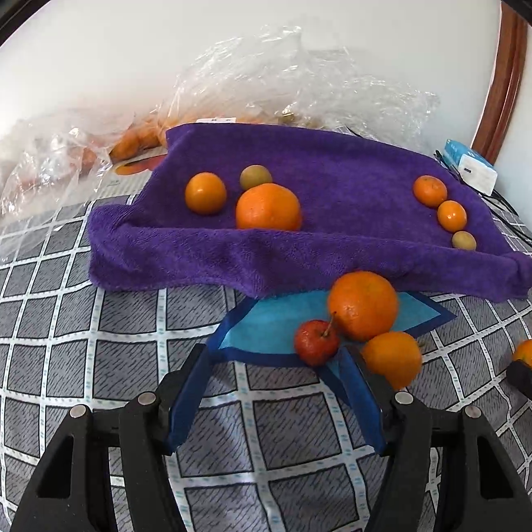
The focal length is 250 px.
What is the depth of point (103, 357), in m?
0.11
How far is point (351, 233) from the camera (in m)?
0.19
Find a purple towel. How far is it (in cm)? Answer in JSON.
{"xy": [363, 217], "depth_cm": 20.6}
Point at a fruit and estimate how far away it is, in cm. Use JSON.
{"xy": [363, 302], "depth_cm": 12.2}
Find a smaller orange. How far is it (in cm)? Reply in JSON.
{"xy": [204, 191], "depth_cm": 16.7}
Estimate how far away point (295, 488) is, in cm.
8.2
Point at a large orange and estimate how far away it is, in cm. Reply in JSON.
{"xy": [267, 206], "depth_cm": 14.1}
